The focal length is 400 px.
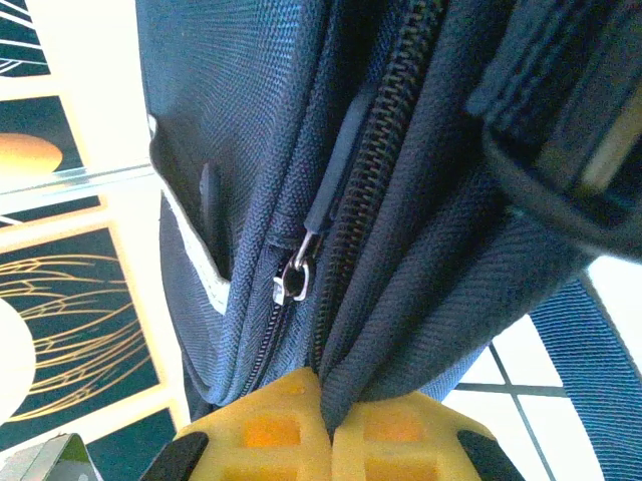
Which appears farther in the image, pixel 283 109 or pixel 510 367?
pixel 510 367

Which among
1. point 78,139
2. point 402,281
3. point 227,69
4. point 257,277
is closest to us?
point 402,281

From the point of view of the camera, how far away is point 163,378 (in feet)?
2.28

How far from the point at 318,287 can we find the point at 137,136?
69.8cm

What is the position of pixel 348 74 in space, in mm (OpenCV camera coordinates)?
(5, -31, 72)

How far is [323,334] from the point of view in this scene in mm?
81

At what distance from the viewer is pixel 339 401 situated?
71mm

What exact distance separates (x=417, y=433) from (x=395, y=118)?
5.2cm

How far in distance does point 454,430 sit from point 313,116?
6.0cm

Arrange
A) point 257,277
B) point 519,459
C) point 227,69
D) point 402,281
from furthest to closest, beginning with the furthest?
point 519,459 → point 227,69 → point 257,277 → point 402,281

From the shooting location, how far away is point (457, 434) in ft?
0.20

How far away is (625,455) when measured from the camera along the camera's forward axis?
0.11 meters

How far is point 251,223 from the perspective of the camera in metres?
0.09

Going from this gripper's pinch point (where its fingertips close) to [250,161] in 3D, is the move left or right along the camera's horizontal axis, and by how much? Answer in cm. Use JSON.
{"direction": "left", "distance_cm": 2.3}

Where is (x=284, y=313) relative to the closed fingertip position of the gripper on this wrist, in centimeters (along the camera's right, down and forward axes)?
(-1.1, -1.8, 0.5)

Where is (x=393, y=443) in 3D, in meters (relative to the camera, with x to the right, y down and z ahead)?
(0.011, 0.030, 0.060)

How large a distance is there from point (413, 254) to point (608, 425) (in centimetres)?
9.3

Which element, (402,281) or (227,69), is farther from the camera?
(227,69)

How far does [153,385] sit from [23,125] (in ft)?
1.49

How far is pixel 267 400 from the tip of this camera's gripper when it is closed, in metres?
0.02

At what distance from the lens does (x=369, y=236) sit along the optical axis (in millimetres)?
71

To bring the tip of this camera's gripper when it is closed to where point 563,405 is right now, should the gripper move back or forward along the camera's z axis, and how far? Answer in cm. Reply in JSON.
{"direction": "forward", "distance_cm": 3.5}

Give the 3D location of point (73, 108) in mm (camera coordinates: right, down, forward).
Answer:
(-349, -192, 554)

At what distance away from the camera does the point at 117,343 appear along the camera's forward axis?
0.69 meters

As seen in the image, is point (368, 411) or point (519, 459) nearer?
point (368, 411)

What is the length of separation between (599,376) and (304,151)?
10.3cm

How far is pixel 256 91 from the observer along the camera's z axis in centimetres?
10.7
